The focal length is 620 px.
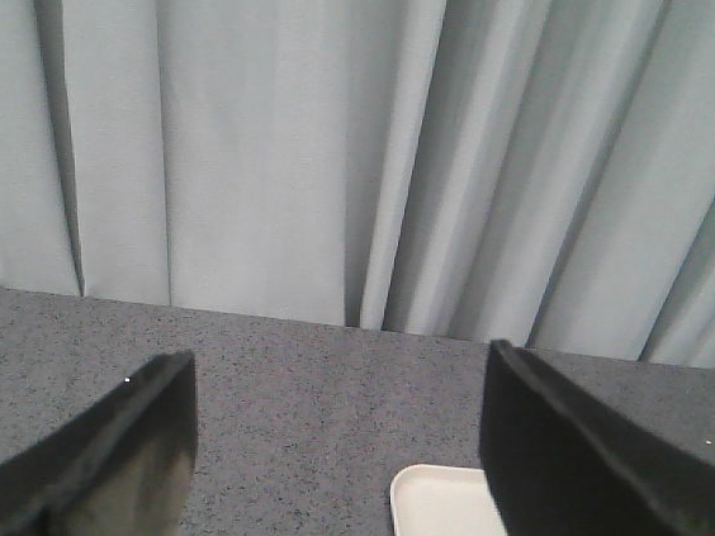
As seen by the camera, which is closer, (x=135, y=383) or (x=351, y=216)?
(x=135, y=383)

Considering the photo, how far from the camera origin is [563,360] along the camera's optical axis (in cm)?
71.8

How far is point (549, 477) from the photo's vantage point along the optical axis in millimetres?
91

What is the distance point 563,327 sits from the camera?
75.7 centimetres

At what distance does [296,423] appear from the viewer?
1.813ft

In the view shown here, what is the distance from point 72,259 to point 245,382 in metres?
0.223

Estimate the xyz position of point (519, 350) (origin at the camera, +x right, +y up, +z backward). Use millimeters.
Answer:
(28, -14, -110)

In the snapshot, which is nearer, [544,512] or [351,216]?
[544,512]

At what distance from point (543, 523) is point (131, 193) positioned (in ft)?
1.841

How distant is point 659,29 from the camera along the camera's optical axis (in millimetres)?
591

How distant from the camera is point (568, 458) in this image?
0.086 metres

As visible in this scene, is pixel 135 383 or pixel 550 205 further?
pixel 550 205

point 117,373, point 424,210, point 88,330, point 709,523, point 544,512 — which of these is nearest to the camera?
point 709,523

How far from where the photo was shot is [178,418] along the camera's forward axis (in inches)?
3.87

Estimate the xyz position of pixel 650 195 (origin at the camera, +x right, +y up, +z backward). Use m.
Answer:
(0.304, 0.075, -0.657)

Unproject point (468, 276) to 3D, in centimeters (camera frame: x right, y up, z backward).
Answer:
(12.8, -1.0, -72.4)

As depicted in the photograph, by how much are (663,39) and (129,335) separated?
59.2 cm

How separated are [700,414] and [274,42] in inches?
22.60

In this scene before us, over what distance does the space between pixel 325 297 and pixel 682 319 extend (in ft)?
1.344

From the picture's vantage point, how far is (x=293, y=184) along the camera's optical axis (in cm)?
60.0

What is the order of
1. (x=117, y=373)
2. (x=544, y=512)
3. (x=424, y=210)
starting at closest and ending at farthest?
(x=544, y=512), (x=117, y=373), (x=424, y=210)

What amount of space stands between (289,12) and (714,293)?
551mm

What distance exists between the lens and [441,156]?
0.639m
